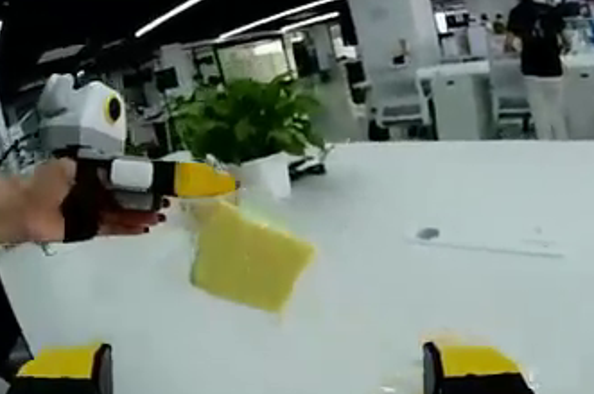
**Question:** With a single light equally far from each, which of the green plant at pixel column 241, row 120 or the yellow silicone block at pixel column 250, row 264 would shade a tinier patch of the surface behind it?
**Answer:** the yellow silicone block

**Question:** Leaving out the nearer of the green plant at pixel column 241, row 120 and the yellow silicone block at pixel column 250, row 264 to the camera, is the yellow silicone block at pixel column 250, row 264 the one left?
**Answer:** no

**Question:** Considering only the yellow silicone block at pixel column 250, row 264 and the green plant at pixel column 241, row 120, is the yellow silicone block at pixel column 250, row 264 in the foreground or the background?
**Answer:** the foreground

